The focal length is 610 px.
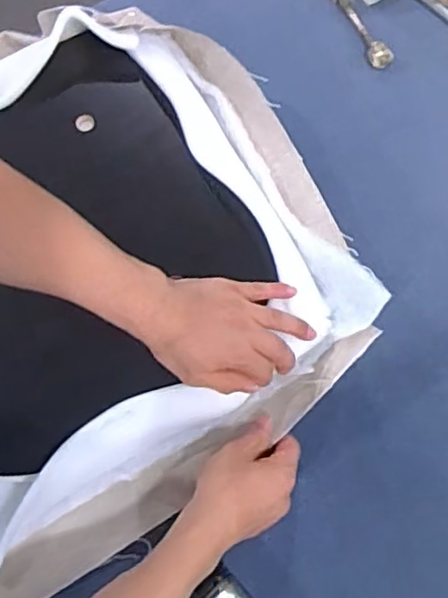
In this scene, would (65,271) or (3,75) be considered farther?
(3,75)

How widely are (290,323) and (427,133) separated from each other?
332mm

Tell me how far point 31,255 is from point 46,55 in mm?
328

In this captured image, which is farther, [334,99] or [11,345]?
[334,99]

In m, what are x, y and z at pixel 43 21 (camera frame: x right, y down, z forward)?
(-0.209, -0.321, 0.689)

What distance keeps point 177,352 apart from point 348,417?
23.0 cm

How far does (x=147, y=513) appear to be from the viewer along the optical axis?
2.048 ft

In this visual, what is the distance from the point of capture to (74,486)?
0.608 m

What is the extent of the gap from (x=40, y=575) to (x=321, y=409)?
336 mm

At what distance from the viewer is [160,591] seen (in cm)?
47.9

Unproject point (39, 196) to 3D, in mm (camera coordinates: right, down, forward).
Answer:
(-145, -80, 470)

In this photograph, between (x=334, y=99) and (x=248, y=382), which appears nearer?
(x=248, y=382)

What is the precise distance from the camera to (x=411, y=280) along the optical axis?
2.311 ft

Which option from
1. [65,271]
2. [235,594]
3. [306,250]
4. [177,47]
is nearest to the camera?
[65,271]

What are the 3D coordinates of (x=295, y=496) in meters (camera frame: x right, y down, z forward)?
(0.074, 0.207, 0.648)

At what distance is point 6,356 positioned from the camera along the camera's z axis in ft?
2.171

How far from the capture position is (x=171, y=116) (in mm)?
696

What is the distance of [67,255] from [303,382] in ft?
0.924

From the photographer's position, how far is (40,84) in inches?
26.97

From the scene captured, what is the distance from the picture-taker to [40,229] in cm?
46.7

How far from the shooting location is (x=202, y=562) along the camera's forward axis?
511mm

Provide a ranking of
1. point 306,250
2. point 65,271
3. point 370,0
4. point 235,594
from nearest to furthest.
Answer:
point 65,271, point 235,594, point 306,250, point 370,0

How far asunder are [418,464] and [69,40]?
1.997ft
